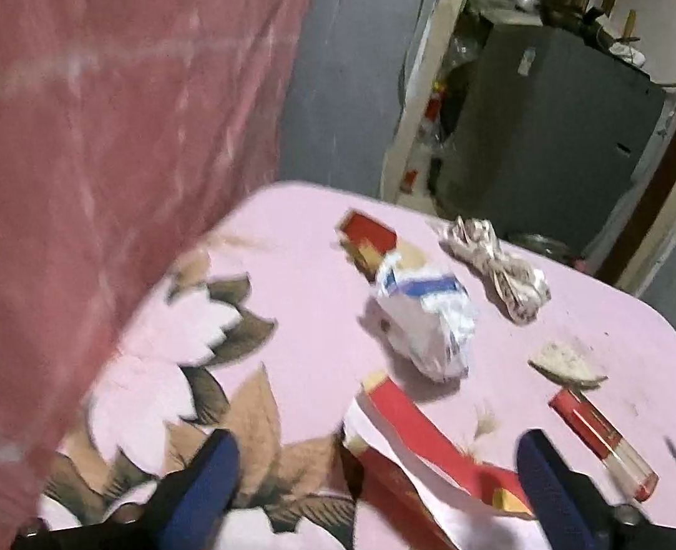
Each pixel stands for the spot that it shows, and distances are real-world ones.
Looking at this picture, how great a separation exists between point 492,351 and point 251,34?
1.094 feet

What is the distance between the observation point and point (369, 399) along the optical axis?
0.135 metres

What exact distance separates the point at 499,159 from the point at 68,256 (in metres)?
1.168

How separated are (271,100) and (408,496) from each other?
0.486 meters

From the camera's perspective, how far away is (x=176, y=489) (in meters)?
0.073

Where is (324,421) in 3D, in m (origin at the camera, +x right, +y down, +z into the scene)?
(-0.006, 0.059, 0.147)

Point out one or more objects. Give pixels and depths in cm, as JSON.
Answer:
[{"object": "torn red-and-white wrapper", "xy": [422, 465], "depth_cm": 11.3}, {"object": "small red box", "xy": [369, 234], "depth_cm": 23.9}]

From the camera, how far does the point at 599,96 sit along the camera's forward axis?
0.875 meters

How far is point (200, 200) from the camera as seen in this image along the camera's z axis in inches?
11.82

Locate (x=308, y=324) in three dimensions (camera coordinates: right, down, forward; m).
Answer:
(-0.015, 0.024, 0.192)

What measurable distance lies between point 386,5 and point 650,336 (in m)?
0.628

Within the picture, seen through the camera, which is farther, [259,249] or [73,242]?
[259,249]

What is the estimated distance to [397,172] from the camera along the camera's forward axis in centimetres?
73.4

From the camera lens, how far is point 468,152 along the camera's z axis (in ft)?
4.298

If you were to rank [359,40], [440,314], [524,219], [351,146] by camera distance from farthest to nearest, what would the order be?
[524,219]
[351,146]
[359,40]
[440,314]

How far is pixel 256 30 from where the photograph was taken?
31.0 centimetres

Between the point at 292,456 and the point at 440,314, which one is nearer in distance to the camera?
the point at 292,456

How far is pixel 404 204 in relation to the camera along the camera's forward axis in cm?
155.3
